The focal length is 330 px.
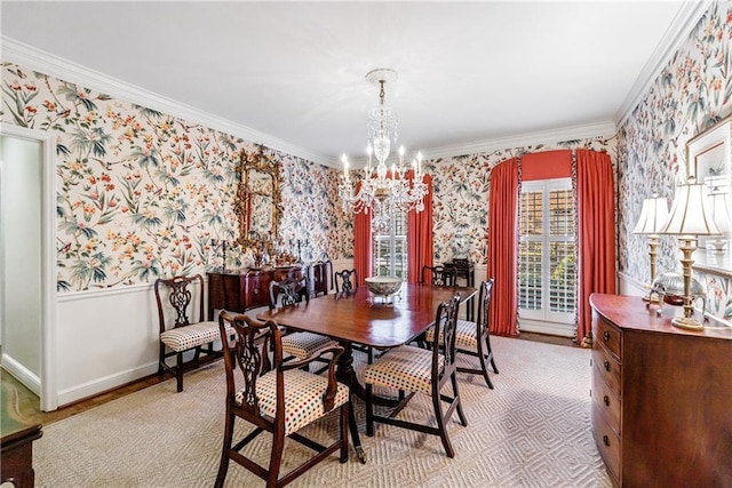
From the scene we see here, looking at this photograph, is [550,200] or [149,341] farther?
[550,200]

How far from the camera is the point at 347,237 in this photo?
233 inches

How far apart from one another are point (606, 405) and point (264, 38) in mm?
3038

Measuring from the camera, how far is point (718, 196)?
5.46 ft

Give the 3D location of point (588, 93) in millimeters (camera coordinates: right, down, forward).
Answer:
(2065, -1402, 3100)

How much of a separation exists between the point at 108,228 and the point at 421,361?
110 inches

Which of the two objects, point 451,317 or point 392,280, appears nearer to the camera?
point 451,317

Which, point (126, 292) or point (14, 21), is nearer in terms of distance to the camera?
point (14, 21)

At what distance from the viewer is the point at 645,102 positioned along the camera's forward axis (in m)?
2.85

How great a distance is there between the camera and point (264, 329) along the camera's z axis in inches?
62.0

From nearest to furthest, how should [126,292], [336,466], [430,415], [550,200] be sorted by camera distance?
[336,466], [430,415], [126,292], [550,200]

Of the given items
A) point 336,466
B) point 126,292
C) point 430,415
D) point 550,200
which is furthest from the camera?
point 550,200

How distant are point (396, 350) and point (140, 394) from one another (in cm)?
219

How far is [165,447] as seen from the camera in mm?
2088

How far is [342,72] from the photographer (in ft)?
8.70

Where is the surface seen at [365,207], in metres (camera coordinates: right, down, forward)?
(-0.01, -0.61, 5.59)

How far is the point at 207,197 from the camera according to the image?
3.65m

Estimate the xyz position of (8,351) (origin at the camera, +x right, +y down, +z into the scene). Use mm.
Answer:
(-3553, 1069, 3318)

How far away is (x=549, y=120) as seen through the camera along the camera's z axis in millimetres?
3811

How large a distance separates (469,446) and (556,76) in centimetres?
289

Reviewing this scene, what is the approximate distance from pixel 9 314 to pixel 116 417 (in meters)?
2.09

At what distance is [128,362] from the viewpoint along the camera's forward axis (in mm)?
3020

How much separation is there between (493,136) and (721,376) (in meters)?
3.57
